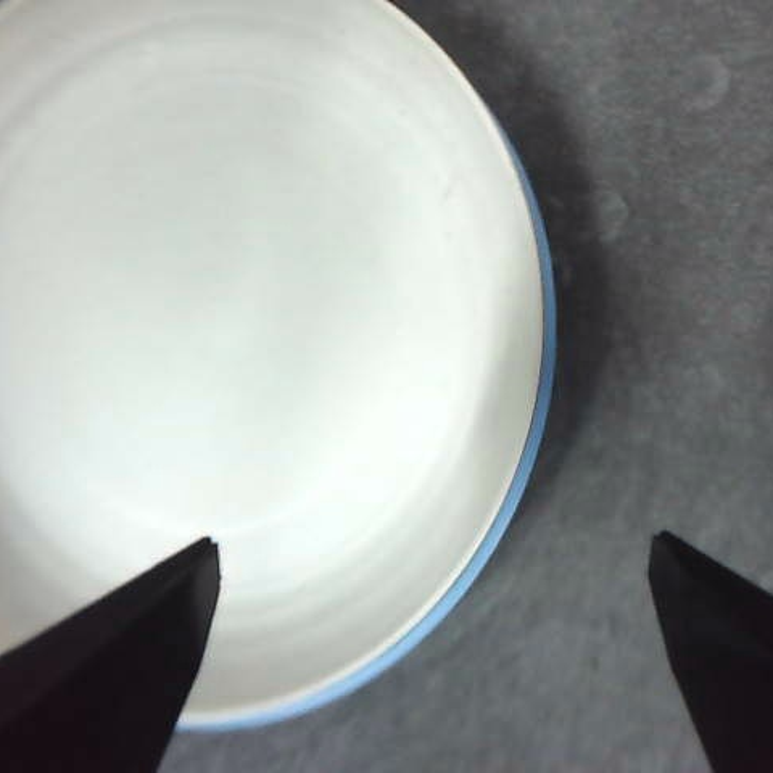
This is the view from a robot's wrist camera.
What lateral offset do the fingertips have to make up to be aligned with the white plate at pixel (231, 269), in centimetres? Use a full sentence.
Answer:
The off-center distance of the white plate at pixel (231, 269) from the gripper centerline is 6 centimeters to the left.
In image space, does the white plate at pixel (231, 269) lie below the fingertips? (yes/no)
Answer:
No.
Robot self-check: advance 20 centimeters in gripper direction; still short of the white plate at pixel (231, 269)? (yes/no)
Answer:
No.
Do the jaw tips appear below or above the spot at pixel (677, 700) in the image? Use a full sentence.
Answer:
In the image, the jaw tips are above the spot at pixel (677, 700).
